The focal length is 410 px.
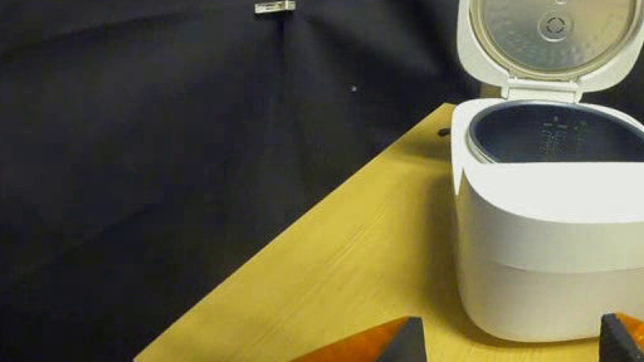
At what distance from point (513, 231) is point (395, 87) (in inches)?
29.53

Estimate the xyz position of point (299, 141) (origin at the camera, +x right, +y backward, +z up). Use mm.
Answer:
(-58, -1029, 110)

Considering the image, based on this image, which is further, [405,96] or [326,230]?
[405,96]

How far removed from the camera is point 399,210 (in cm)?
52.6

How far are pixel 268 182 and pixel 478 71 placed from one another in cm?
70.5

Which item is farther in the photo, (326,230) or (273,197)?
(273,197)

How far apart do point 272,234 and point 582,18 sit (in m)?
0.930

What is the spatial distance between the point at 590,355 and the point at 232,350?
0.330 meters

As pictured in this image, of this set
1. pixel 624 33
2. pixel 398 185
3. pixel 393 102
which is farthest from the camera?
pixel 393 102

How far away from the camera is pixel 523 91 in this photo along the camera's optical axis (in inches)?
16.84

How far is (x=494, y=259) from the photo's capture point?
0.235 metres

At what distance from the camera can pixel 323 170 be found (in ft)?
3.451

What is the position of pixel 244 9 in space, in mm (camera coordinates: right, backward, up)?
(-202, -800, 395)

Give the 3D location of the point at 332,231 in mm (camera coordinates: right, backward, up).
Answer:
(11, -506, -71)

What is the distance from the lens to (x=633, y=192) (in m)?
0.188

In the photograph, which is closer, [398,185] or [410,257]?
[410,257]

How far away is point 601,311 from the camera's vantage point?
23.5 centimetres

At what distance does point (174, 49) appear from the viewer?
72.3 cm

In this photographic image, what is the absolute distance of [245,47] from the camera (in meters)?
0.847

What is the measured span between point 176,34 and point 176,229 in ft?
1.446

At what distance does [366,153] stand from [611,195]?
853 millimetres

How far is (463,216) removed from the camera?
253 mm

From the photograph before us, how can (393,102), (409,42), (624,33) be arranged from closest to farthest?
1. (624,33)
2. (409,42)
3. (393,102)
